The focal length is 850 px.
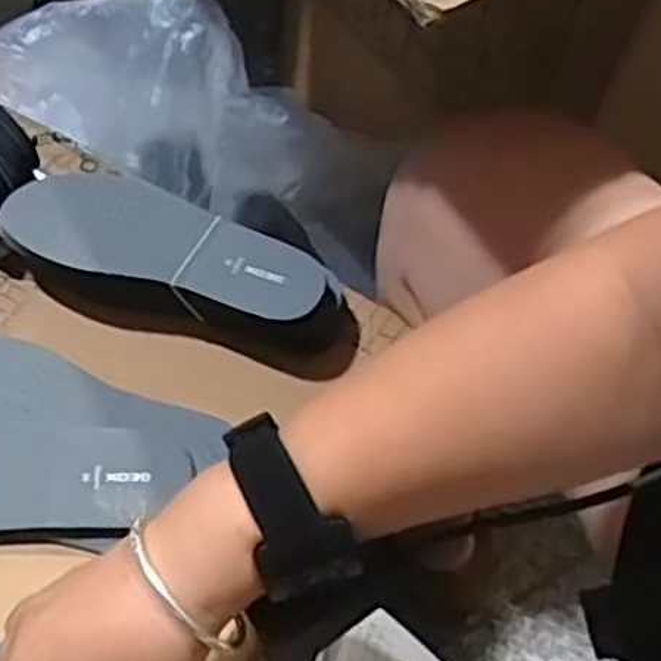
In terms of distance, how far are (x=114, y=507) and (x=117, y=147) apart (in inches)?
17.13

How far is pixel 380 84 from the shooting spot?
730 mm

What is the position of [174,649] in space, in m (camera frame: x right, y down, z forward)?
(-0.056, 0.112, 0.303)

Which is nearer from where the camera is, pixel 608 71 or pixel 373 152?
pixel 608 71

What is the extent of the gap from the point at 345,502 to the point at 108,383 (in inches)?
9.27

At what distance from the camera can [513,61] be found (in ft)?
2.13

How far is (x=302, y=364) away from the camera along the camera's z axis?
515mm

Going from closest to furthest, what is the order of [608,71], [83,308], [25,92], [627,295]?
[627,295] → [83,308] → [608,71] → [25,92]

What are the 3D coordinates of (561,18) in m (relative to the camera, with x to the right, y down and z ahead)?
(0.153, -0.213, 0.603)

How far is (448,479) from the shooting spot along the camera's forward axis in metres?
0.30

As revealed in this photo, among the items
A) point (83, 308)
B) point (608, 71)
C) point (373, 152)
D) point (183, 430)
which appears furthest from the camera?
point (373, 152)

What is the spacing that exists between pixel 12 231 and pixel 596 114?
45.1cm

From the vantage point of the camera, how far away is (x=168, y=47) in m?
0.75

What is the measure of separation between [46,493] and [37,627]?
0.415 ft

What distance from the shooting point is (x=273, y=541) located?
0.986 feet

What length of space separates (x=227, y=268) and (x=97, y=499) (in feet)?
0.48

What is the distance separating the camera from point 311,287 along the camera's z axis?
492mm

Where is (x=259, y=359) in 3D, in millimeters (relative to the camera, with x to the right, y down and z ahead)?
(-44, 17, 514)

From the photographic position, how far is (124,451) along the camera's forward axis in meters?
0.45

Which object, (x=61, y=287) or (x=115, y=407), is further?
(x=61, y=287)

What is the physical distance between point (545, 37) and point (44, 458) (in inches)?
17.54

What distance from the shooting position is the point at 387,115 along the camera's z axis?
74.1 centimetres
